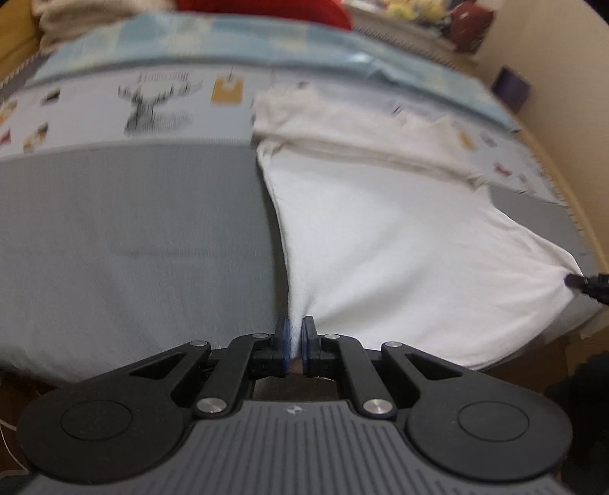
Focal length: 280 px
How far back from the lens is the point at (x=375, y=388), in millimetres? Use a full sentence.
The distance from the camera to the point at (x=375, y=388) comes out to 68 millimeters.

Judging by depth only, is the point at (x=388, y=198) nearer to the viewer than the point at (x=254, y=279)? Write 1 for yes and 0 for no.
0

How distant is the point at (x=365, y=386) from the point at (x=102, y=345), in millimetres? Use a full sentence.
The point at (x=102, y=345) and the point at (x=365, y=386) are 276 millimeters apart.

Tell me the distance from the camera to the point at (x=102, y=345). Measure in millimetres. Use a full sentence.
The point at (x=102, y=345) sits 228 millimeters from the camera.

